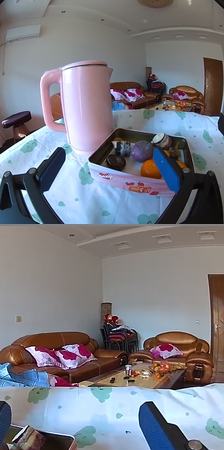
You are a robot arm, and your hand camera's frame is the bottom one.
What distance separates point (192, 279) from point (1, 355)? I need it in metres. Tell me briefly.
Point (192, 279) and point (1, 355) are 4.02 m apart.
Looking at this photo, what's the depth of point (192, 279)? I need it in metres. Tell me briefly.
Looking through the camera, point (192, 279) is about 4.03 m away.
does point (108, 276) sit further than 7.3 m away from the lens
(yes/no)
no
